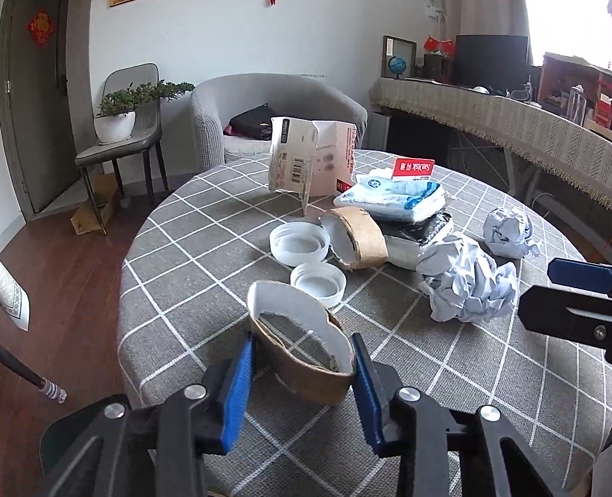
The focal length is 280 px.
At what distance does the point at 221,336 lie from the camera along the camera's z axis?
5.21 inches

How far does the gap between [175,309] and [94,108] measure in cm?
181.2

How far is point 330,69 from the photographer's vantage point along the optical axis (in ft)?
4.748

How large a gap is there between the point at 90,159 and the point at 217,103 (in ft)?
2.199

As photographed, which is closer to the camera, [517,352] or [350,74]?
[517,352]

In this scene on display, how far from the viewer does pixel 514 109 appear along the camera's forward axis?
2.229ft

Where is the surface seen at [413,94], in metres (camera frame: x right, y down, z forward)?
(0.555, -0.804, 1.227)

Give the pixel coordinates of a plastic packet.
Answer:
(395, 194)

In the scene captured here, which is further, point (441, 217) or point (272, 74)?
point (272, 74)

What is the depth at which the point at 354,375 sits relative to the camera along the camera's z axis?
97mm

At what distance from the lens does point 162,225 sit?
22.0cm

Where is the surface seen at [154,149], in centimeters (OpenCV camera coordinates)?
(-88.8, -60.1, 142.4)

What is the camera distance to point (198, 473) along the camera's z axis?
0.147 feet

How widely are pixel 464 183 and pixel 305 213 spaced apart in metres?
0.277

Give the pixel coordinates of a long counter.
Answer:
[532,125]

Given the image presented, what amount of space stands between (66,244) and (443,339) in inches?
66.92

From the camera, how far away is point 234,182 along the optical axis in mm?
297

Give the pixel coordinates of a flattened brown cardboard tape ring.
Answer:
[303, 354]

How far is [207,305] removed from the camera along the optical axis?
149 millimetres

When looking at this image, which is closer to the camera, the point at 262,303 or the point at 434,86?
the point at 262,303
